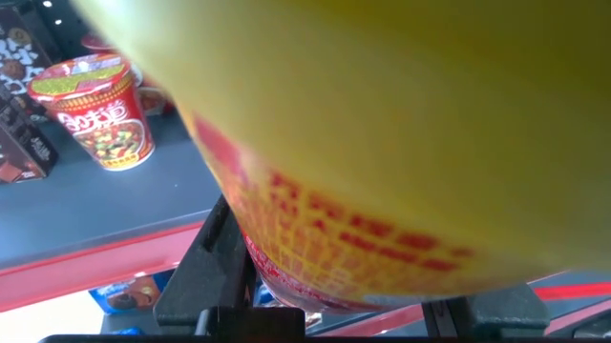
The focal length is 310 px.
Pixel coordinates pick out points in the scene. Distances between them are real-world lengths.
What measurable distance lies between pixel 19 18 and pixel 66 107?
6.68 inches

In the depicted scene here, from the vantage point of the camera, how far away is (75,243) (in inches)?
11.28

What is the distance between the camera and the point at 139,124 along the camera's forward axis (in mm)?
342

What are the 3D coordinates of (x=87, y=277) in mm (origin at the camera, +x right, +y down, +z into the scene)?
(-202, 94, 287)

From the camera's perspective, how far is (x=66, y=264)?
279 mm

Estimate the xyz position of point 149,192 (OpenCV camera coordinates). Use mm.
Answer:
(-166, 18, 332)

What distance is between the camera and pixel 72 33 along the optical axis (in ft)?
1.35

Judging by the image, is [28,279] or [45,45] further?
[45,45]

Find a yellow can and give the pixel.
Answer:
(383,143)

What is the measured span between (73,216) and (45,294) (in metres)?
0.07

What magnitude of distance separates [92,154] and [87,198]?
0.159 ft

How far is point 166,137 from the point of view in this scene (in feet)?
1.30

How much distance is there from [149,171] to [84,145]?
67 millimetres

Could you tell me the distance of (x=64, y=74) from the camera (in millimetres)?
308

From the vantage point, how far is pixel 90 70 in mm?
312

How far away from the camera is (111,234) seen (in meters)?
0.29
